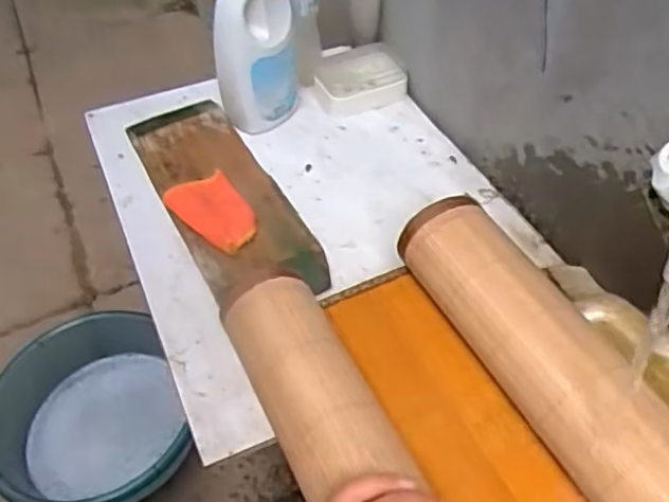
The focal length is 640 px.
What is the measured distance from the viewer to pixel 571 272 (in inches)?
28.06

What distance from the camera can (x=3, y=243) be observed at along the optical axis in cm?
135.7

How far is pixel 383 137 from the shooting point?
35.55 inches

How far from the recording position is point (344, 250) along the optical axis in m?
0.766

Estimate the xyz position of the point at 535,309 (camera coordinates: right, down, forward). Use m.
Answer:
(0.169, 0.049, 0.541)

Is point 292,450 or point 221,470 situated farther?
point 221,470

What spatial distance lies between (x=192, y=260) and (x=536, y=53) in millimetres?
440

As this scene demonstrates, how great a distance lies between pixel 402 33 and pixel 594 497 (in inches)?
26.76

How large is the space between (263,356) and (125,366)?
62.5cm

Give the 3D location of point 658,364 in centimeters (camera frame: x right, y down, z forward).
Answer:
(27.6, 9.7, 54.6)

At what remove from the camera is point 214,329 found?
691 mm

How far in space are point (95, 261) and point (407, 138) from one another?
713 mm

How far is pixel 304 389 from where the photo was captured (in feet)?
1.646

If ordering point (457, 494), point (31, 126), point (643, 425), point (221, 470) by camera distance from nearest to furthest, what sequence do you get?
point (643, 425) → point (457, 494) → point (221, 470) → point (31, 126)

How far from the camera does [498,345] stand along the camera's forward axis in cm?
54.4

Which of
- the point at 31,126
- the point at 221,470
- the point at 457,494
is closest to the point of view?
the point at 457,494

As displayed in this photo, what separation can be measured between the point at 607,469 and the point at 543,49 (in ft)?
1.325

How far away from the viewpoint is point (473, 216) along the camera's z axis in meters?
0.608

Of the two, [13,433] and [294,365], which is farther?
[13,433]

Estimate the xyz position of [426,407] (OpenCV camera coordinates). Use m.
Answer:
(0.081, 0.138, 0.568)

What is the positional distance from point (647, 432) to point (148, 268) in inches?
21.36

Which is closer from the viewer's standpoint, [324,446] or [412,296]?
[324,446]

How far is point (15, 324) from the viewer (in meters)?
1.208
